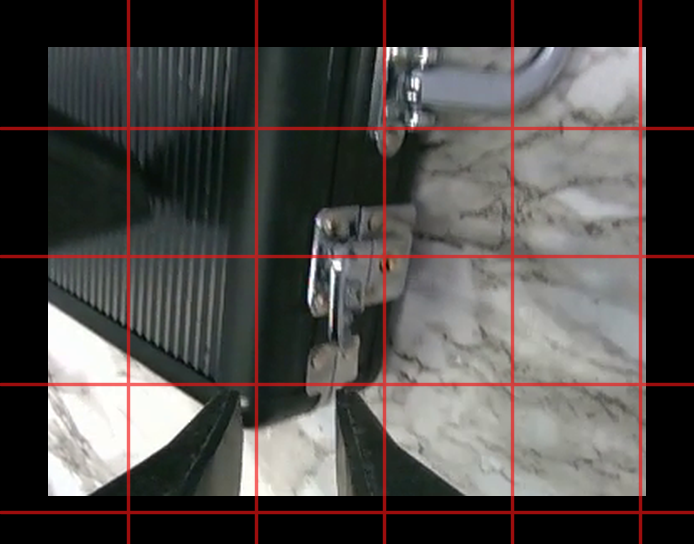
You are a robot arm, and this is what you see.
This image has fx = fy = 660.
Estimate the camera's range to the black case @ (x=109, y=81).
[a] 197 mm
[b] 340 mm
a
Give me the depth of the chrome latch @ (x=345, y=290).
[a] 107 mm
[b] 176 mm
b
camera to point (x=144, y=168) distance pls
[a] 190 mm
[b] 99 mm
a
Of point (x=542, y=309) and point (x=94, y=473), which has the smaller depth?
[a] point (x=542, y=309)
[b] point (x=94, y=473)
a
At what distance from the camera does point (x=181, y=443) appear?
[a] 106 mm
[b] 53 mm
a
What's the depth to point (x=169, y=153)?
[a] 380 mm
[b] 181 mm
b
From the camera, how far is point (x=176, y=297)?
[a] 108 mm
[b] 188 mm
b
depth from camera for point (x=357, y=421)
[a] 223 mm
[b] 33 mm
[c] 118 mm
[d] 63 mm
c
